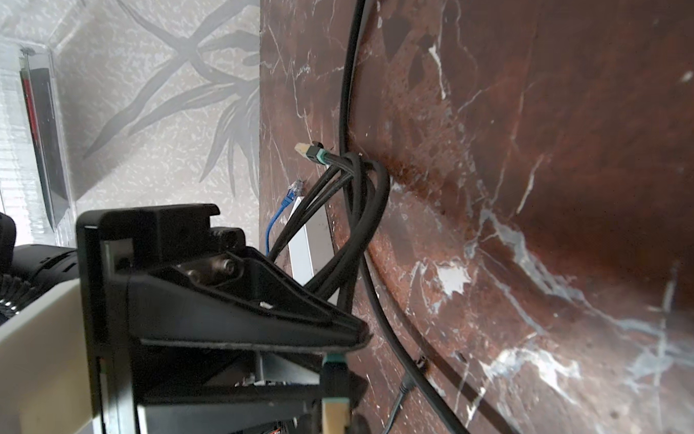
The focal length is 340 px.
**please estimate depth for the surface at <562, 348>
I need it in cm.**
11.4 cm

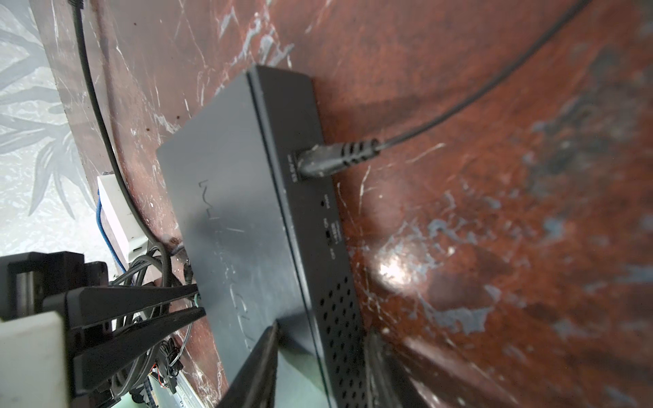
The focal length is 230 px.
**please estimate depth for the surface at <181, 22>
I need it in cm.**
12.9 cm

